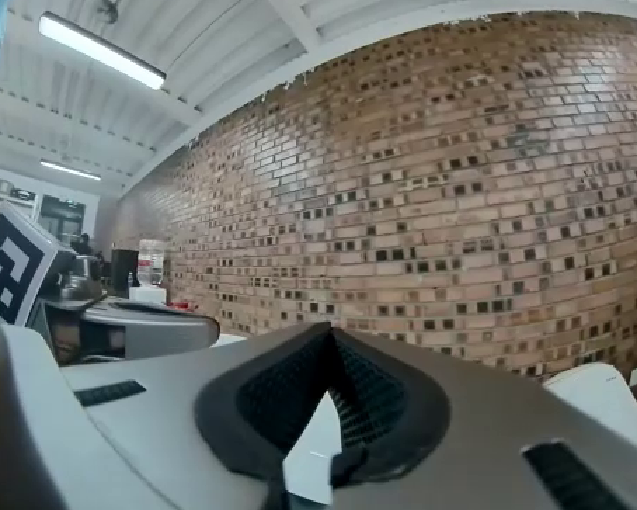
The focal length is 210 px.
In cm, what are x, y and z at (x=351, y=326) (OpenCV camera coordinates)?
(15.5, 34.7, 101.0)

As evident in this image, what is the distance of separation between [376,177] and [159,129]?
10.759 feet

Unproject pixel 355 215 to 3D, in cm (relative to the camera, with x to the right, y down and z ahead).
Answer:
(18.1, -18.9, 100.7)

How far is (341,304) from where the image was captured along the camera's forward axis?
3.414 feet

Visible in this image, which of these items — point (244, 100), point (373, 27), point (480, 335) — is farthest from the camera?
point (244, 100)

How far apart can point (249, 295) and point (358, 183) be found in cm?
96.9

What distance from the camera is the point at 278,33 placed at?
1.217 m

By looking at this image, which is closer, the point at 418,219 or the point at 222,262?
the point at 418,219

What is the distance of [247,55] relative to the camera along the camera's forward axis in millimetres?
1420

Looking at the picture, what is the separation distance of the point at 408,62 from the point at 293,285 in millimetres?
1448

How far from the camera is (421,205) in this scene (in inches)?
33.48

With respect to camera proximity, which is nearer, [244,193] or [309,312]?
[309,312]

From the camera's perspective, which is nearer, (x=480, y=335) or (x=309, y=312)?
(x=480, y=335)

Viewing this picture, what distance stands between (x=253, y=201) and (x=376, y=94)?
102.9 centimetres

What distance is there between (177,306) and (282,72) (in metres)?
2.291

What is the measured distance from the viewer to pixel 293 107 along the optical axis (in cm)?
123.8

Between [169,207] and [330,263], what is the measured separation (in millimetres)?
2125

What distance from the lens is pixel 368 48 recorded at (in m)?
0.957

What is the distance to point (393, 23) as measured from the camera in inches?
32.96

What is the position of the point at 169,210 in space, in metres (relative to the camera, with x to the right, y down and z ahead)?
(-1.705, -0.451, 2.105)

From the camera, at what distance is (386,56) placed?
35.46 inches

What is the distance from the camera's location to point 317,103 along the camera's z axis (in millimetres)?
1140

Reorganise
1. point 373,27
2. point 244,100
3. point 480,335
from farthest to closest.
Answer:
point 244,100, point 373,27, point 480,335
